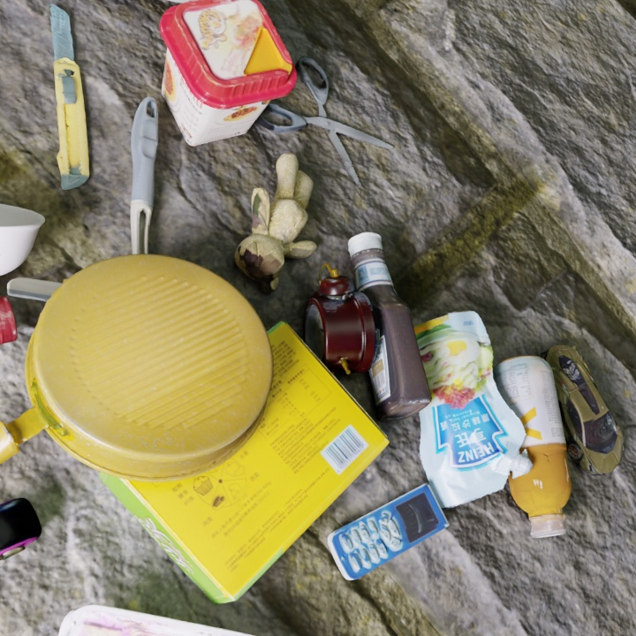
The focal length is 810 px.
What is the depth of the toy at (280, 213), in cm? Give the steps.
Edges: (297, 157), (261, 286)
Actual size parallel to the image plane ≈ 14.0 cm
Size in pixels = sqrt((297 - 261)^2 + (286 - 157)^2) = 134 px
Distance from the camera = focal length * actual size / size in pixels = 810 * 14.0 / 134 = 84.6 cm
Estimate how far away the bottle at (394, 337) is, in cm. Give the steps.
Edges: (362, 232), (407, 416)
Actual size parallel to the image plane ≈ 19.6 cm
Size in pixels = sqrt((407 - 362)^2 + (416 - 232)^2) = 189 px
Distance from the camera = focal length * actual size / size in pixels = 810 * 19.6 / 189 = 84.0 cm
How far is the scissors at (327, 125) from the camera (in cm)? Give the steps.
Edges: (260, 116), (360, 186)
Actual size parallel to the image plane ≈ 14.3 cm
Size in pixels = sqrt((360 - 260)^2 + (186 - 116)^2) = 122 px
Distance from the camera = focal length * actual size / size in pixels = 810 * 14.3 / 122 = 94.9 cm
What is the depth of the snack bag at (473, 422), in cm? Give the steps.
Edges: (424, 322), (492, 493)
Actual size parallel to the image plane ≈ 19.2 cm
Size in pixels = sqrt((492 - 424)^2 + (493 - 322)^2) = 184 px
Distance from the camera = focal length * actual size / size in pixels = 810 * 19.2 / 184 = 84.5 cm
